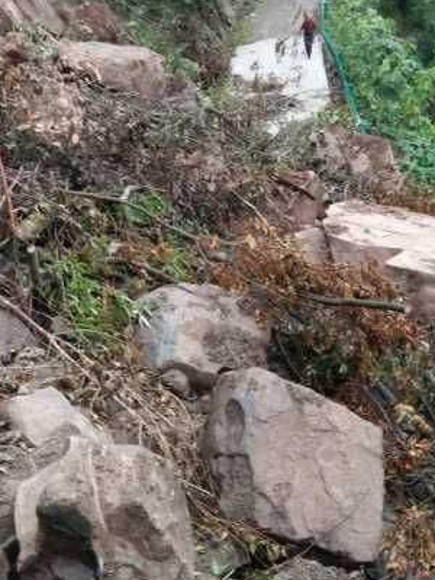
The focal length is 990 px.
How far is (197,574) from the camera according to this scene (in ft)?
9.33

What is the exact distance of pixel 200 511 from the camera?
10.8ft

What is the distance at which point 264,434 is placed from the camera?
3429 mm

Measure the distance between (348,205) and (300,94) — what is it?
2795 mm

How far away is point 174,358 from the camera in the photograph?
12.9ft

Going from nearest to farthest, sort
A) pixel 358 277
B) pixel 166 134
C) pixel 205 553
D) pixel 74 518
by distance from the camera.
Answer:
1. pixel 74 518
2. pixel 205 553
3. pixel 358 277
4. pixel 166 134

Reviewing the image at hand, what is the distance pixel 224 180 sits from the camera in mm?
5350

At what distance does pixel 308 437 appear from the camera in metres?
3.49

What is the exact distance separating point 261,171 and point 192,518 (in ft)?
9.37

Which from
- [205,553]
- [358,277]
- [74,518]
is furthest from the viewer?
[358,277]

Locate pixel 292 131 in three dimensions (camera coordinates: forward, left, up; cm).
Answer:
(646, -48, 103)

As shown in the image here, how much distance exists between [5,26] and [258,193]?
182 cm

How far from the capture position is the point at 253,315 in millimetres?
4336

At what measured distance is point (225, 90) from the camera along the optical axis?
7.15 meters

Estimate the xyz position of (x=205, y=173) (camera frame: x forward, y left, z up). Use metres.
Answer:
(5.29, 0.07, 0.62)

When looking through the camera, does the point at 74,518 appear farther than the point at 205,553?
No

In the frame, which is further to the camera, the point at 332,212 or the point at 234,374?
the point at 332,212

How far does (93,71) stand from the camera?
5639 millimetres

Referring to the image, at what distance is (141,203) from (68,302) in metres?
1.00

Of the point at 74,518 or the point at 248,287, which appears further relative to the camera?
the point at 248,287

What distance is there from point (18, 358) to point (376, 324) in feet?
5.03

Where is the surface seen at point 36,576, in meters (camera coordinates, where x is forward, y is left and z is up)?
(2.45, 0.45, -0.71)

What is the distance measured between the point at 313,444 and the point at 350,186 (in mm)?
3037
